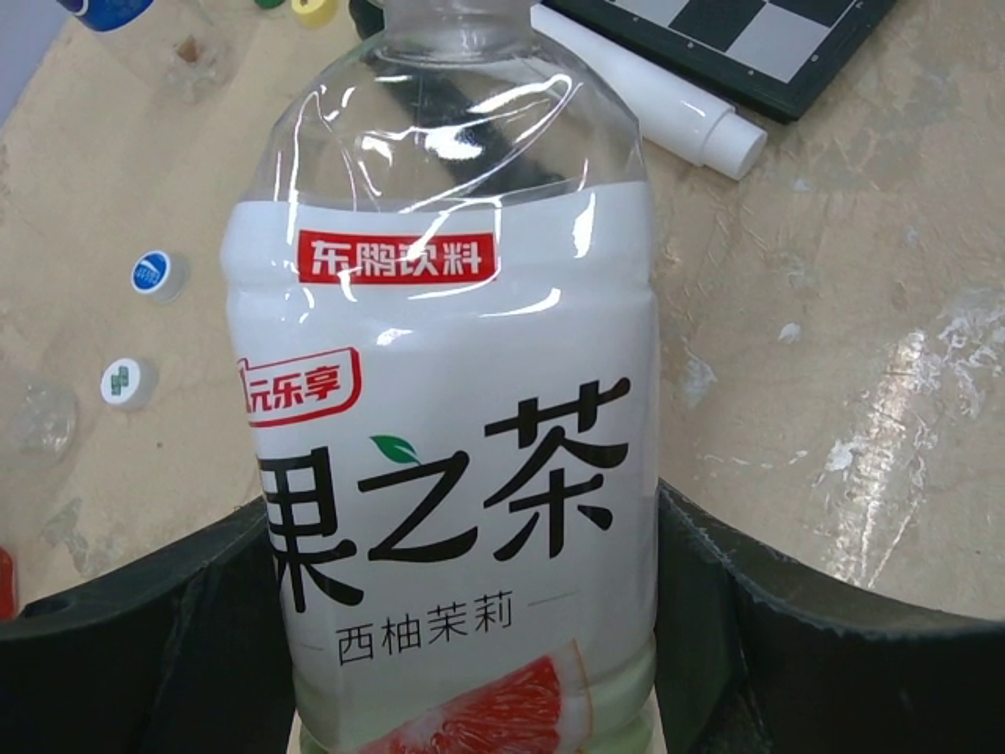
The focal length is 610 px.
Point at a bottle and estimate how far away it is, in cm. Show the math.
Location: (437, 252)
Edges: (241, 377), (657, 377)
Size in the image = 657 − 241 = 416 px
True size ≈ 6.2 cm
Depth = focal length × true size / size in the image = 610 × 6.2 / 416 = 9.1 cm
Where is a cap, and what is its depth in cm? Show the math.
Location: (131, 377)
Edges: (101, 384), (156, 384)
Size in the image = 156 − 101 = 55 px
True size ≈ 3.2 cm
Depth = focal length × true size / size in the image = 610 × 3.2 / 55 = 35.5 cm
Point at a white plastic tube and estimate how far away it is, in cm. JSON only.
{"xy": [682, 118], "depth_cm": 29.3}
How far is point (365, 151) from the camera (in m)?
0.087
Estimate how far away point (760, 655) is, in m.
0.072
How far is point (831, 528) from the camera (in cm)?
25.4
